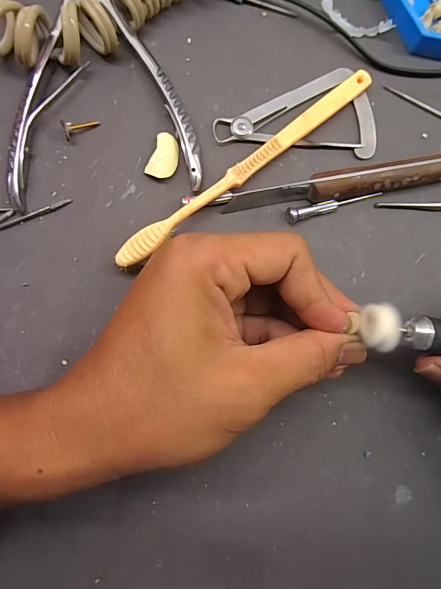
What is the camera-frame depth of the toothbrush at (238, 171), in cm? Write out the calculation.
Opposite edges: (116, 264), (367, 72)
Real span across the line of sight ≈ 18.3 cm
Apparent span = √((367 - 116)² + (264 - 72)²) = 316 px
Focal length ≈ 380 px
Distance from the camera = focal length × real span / apparent span = 380 × 18.3 / 316 = 22.0 cm
